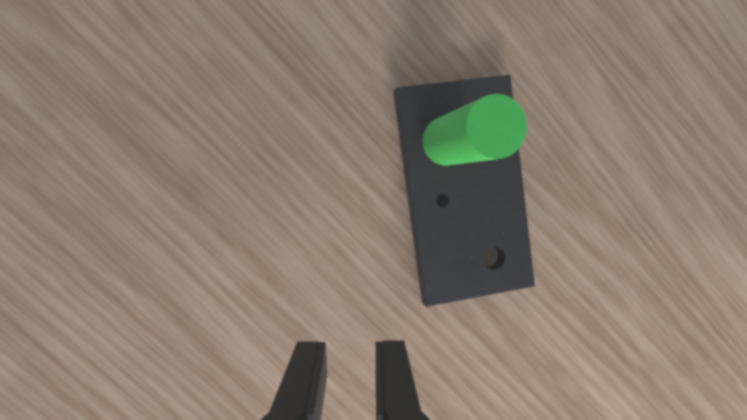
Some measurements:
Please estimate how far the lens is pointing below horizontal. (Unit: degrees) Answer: 80 degrees
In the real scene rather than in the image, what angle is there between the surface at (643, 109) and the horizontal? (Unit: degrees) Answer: 0 degrees
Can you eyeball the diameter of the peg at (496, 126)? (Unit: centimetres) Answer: 2.3 centimetres
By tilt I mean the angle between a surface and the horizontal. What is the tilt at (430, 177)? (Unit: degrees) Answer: 0 degrees
